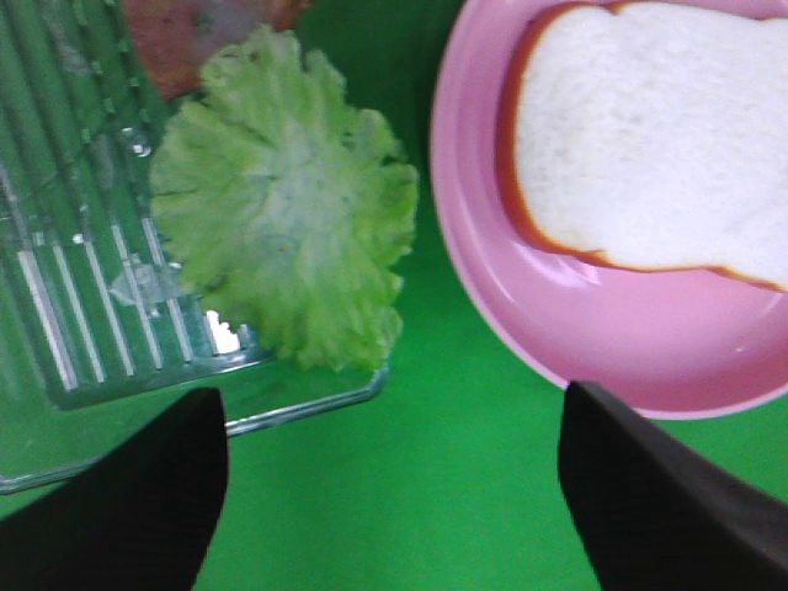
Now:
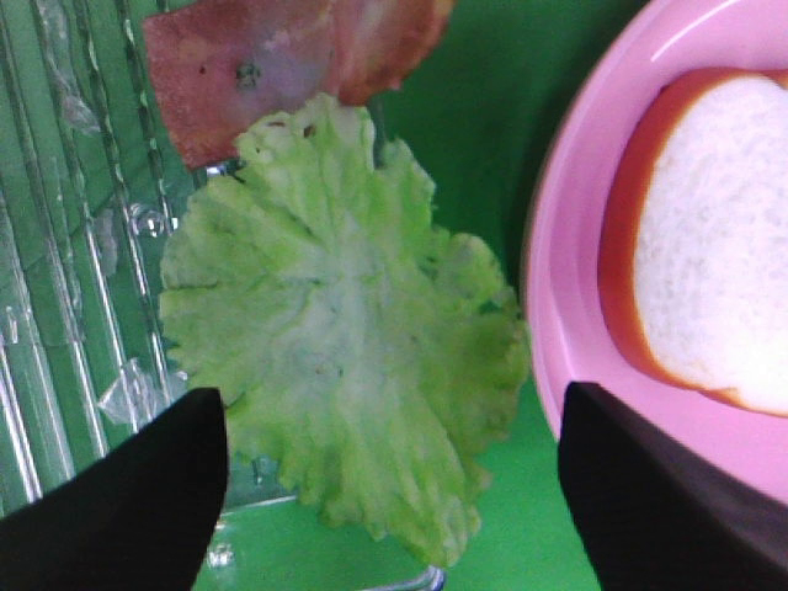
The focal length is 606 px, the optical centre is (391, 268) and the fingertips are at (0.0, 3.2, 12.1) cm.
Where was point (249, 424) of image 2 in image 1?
[232, 300]
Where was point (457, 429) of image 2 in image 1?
[378, 253]
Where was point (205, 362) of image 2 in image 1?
[193, 252]
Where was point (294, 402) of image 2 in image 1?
[266, 277]
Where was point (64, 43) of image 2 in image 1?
[56, 5]
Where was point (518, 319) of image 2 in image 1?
[409, 164]
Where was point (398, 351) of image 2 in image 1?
[335, 212]
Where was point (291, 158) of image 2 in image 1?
[242, 80]
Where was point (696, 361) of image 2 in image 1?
[570, 229]
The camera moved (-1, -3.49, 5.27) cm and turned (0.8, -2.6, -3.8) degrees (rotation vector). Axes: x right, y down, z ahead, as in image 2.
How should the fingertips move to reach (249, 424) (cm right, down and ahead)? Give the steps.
Match in image 1: (232, 300)
Lens distortion: small
With the camera's turn undone = (232, 300) rotated by (-0.8, 2.6, 3.8) degrees = (259, 298)
Parallax in y = 298 - 424 = -126 px
Pixels from centre = 298 - 268 = 30 px
Depth = (focal length * move down - pixels from centre * move ahead) / parallax = (606 * (-3.49) - 30 * 5.27) / (-126) = (-2114.94 - 158.1) / (-126) = -2273.04 / (-126) = 18.0 cm
Right of the camera = (x - centre x) * depth / focal length = (249 - 391) * 18.0 / 606 = -4.2 cm
Down from the camera = (y - centre y) * depth / focal length = (424 - 268) * 18.0 / 606 = 4.6 cm
From the fingertips = (right, down, depth) - fingertips = (-4.2, 4.6, 18.0) - (0.0, 3.2, 12.1) = (-4.2, 1.4, 5.9) cm
If I closed now, would that point be between the fingertips? no
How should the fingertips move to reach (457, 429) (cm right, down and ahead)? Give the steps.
Match in image 1: (378, 253)
Lens distortion: small
With the camera's turn undone = (378, 253) rotated by (-0.8, 2.6, 3.8) degrees = (406, 262)
Parallax in y = 262 - 429 = -167 px
Pixels from centre = 262 - 268 = -6 px
Depth = (focal length * move down - pixels from centre * move ahead) / parallax = (606 * (-3.49) - (-6) * 5.27) / (-167) = (-2114.94 - (-31.62)) / (-167) = -2083.32 / (-167) = 12.5 cm
Right of the camera = (x - centre x) * depth / focal length = (457 - 391) * 12.5 / 606 = 1.4 cm
Down from the camera = (y - centre y) * depth / focal length = (429 - 268) * 12.5 / 606 = 3.3 cm
From the fingertips = (right, down, depth) - fingertips = (1.4, 3.3, 12.5) - (0.0, 3.2, 12.1) = (1.4, 0.1, 0.4) cm
If I closed now, would that point be between the fingertips? yes
